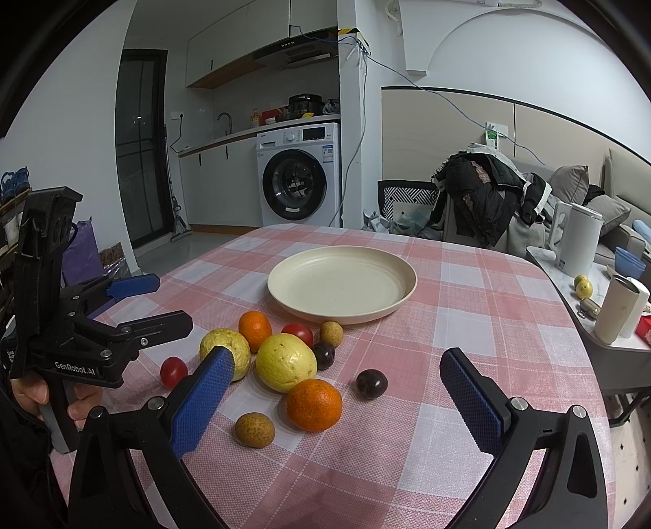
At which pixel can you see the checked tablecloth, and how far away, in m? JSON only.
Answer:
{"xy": [468, 309], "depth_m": 0.293}

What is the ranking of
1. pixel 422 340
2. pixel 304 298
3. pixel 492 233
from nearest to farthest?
pixel 422 340 → pixel 304 298 → pixel 492 233

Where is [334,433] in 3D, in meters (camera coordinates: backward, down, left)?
(-0.162, 0.114, 0.002)

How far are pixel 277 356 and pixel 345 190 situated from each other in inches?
60.70

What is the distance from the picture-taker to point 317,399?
0.513 ft

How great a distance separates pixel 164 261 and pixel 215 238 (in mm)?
579

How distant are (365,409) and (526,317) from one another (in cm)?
25.7

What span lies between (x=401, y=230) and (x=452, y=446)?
1.615 metres

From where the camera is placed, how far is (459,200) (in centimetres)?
99.7

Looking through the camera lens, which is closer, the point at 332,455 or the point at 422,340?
the point at 332,455

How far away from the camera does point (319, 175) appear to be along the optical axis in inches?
58.27

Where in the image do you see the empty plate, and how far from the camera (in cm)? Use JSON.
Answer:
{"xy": [341, 285], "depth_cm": 35.2}

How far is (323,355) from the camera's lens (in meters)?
0.216

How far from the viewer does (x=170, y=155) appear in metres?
1.952

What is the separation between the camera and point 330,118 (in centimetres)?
146.3

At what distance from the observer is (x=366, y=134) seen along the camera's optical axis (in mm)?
1502

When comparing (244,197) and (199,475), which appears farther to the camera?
(244,197)

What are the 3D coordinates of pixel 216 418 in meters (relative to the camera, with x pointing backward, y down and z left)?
(-0.167, 0.114, 0.100)

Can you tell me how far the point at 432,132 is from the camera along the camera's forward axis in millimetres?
1731
